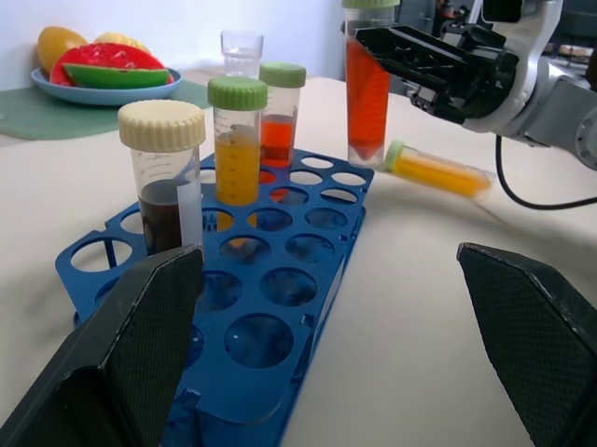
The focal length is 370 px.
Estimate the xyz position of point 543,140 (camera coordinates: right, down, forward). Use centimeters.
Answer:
(18.9, -6.7, 28.1)

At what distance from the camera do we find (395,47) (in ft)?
0.806

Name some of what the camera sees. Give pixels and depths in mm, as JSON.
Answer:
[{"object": "yellow test tube", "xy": [439, 171], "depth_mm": 392}]

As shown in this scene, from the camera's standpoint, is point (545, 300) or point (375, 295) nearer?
point (545, 300)

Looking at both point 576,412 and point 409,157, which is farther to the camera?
point 409,157

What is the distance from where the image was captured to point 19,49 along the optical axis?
51.0cm

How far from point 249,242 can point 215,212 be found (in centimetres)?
4.0

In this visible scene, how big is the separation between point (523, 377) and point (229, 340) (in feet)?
0.352

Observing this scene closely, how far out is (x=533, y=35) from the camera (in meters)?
0.242

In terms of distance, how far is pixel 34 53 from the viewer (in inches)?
20.68

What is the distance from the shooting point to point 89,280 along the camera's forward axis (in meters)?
0.161

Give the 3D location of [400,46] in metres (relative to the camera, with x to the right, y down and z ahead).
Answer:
(0.069, -0.122, 0.245)

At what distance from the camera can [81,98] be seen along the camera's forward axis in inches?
18.38

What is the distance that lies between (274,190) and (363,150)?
0.282 ft

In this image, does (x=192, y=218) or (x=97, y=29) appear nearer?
(x=192, y=218)

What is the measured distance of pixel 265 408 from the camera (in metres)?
0.120

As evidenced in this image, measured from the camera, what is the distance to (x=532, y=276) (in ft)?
0.236

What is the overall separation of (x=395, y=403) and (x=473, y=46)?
23.6cm
